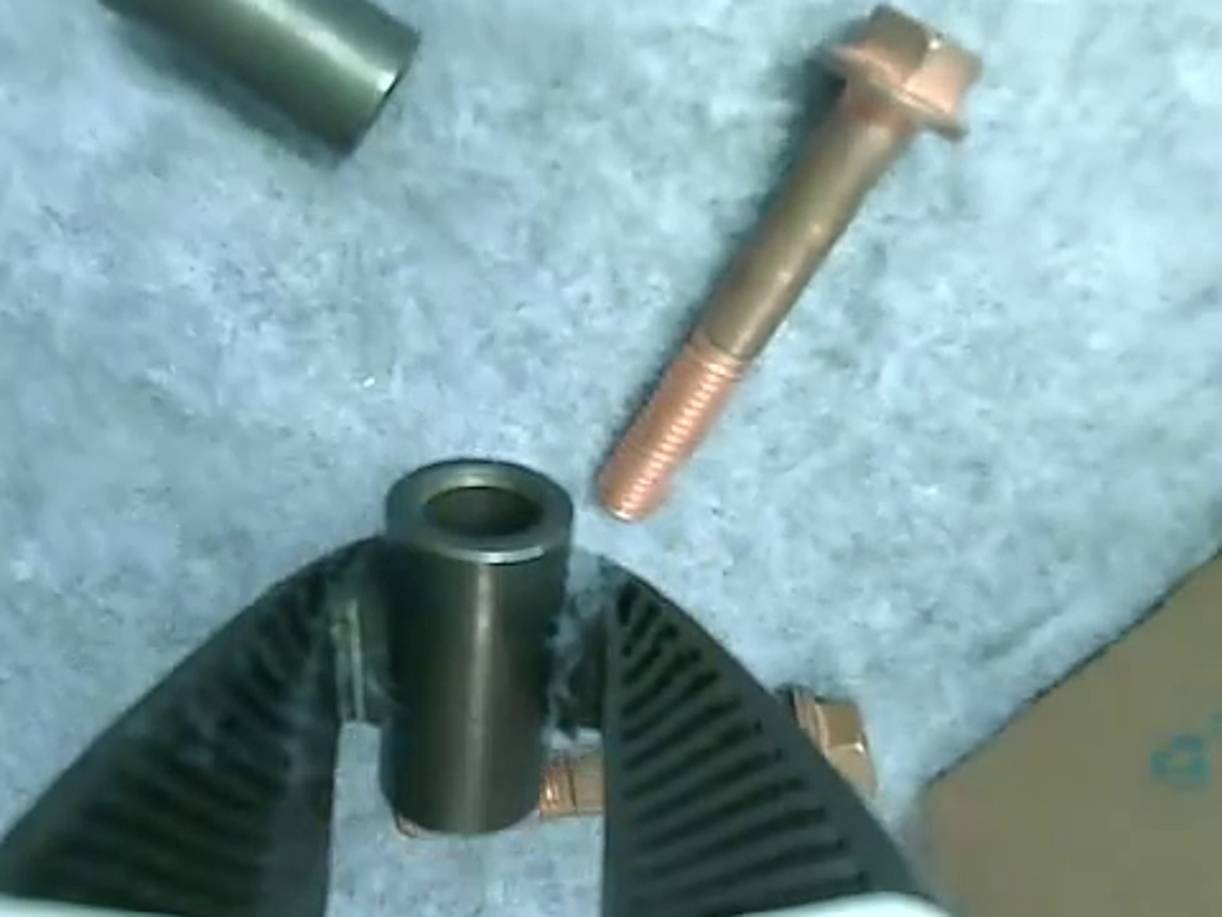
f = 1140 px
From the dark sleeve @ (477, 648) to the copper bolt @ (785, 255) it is 7 centimetres.
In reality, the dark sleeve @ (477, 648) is 2 centimetres wide.
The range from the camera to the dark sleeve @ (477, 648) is 11 centimetres.
